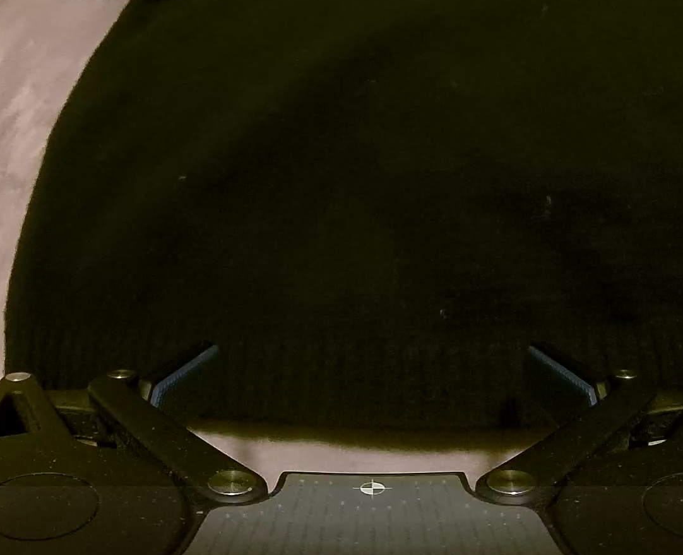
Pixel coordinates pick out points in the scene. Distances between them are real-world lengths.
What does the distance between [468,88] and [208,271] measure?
5.94 inches

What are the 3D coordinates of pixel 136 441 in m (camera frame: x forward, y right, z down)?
(0.076, -0.037, 0.030)

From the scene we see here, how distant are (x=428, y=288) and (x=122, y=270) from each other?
14.3cm

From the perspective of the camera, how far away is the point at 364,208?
0.20 metres

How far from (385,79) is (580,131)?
10.0 centimetres

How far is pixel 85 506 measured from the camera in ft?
0.18

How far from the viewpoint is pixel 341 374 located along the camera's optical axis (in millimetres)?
185

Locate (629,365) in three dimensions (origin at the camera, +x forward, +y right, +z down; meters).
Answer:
(0.163, 0.115, 0.038)

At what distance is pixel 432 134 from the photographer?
0.21m

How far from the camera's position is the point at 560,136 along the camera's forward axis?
0.635 feet

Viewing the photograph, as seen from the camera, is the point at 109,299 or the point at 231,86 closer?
the point at 109,299

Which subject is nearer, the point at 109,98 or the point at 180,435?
the point at 180,435

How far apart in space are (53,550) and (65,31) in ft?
1.51

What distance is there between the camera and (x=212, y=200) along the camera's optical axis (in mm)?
214

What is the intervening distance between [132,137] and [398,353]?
0.601 feet

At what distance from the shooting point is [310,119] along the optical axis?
0.721 feet

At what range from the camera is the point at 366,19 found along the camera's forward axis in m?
0.24

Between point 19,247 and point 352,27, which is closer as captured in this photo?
point 19,247

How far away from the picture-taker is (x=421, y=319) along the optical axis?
0.19 m

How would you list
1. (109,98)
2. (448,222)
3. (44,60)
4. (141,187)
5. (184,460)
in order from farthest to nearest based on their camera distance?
1. (44,60)
2. (109,98)
3. (141,187)
4. (448,222)
5. (184,460)

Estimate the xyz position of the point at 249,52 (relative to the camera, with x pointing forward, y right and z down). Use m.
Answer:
(0.251, -0.056, -0.131)

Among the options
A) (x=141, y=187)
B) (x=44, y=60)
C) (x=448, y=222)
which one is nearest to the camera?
(x=448, y=222)
